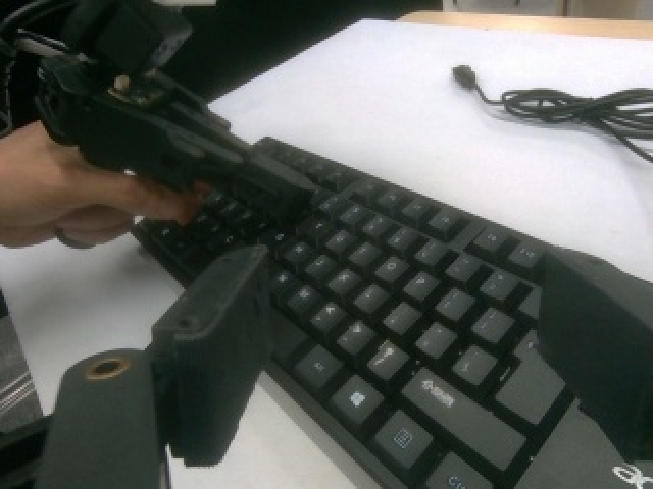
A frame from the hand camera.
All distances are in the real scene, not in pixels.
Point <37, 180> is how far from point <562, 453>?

273 millimeters or so.

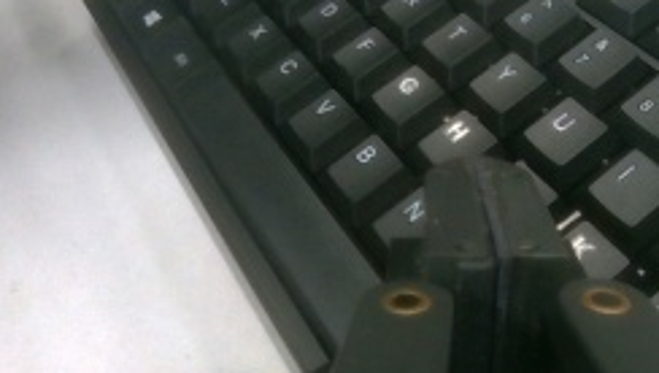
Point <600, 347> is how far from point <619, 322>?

5 millimeters or so.

